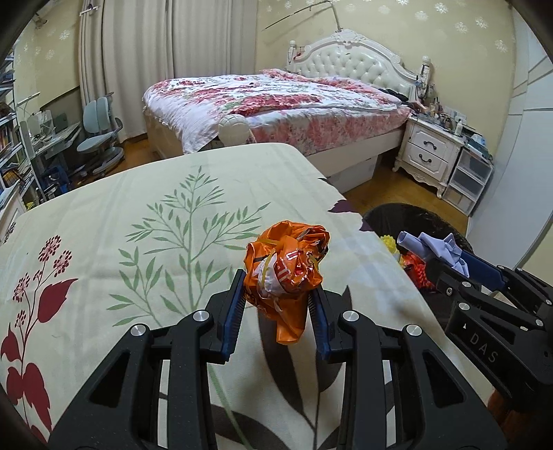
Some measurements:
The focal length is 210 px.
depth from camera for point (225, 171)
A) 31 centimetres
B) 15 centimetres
A
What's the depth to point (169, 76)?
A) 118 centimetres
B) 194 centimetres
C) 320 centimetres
B
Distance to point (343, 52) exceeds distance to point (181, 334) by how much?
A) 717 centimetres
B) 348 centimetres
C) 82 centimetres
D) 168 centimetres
D
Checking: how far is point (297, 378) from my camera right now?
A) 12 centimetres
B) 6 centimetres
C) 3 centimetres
A
